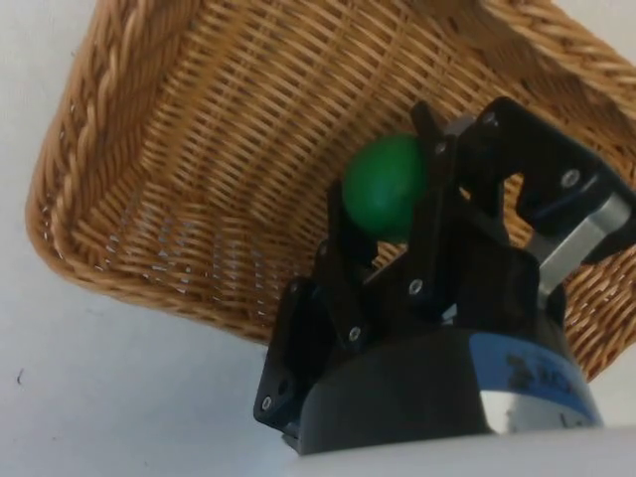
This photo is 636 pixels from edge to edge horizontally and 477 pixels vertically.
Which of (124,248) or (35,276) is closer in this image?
(124,248)

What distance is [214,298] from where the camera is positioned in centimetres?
28.0

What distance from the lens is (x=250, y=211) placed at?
30.6 centimetres

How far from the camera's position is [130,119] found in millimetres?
243

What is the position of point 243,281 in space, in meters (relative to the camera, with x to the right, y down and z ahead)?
(-0.037, 0.016, 0.293)

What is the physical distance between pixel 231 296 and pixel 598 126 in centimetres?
18.9

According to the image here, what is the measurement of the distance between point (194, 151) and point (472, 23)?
0.13 m

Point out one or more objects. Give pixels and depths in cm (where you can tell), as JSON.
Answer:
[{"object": "green ball", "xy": [383, 189]}, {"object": "basket floor", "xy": [199, 179], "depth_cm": 29.1}]

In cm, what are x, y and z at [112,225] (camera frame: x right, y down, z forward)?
(-9.0, -1.1, 26.5)

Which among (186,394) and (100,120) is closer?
(100,120)

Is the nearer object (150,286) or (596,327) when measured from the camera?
(150,286)

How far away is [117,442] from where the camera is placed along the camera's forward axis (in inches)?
17.26

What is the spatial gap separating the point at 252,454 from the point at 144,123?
0.962 ft

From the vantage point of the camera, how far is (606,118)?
0.869 ft

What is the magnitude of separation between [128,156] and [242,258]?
7.2 centimetres

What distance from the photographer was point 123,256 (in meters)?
0.27

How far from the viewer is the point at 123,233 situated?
10.61 inches

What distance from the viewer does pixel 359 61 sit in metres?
0.26
